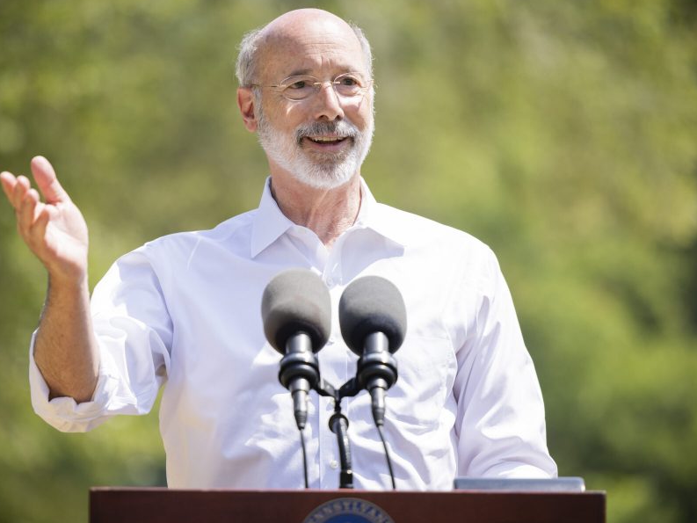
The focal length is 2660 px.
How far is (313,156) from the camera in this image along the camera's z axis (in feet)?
24.3

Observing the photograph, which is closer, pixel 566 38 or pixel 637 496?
pixel 566 38

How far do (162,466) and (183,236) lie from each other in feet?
67.2

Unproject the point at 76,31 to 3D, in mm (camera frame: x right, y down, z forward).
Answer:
(-2078, -1756, 20233)

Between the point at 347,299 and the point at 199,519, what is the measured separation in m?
1.08

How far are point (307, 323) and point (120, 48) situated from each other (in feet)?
57.5

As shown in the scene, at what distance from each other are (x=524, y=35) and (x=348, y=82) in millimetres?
15348

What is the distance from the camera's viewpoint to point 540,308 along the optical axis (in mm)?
33173

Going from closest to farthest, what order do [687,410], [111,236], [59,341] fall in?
[59,341], [111,236], [687,410]

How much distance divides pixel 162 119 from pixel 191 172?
8.34 ft

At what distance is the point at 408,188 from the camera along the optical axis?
25955 millimetres

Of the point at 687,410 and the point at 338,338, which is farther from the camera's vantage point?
the point at 687,410

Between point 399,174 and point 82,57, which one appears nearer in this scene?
point 82,57

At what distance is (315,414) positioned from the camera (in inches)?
265

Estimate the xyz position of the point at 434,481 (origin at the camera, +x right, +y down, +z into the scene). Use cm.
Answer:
(22, 56, 682)

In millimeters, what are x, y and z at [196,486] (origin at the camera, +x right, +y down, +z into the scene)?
(-395, 584, 6890)

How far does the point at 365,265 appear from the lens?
24.1 ft

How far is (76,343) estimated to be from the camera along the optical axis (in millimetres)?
5892

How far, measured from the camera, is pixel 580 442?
108 feet

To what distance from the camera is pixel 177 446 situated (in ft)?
23.0

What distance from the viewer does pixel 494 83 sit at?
2446 centimetres

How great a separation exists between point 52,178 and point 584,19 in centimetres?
1718

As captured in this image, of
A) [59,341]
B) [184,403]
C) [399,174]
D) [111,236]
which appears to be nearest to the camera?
[59,341]
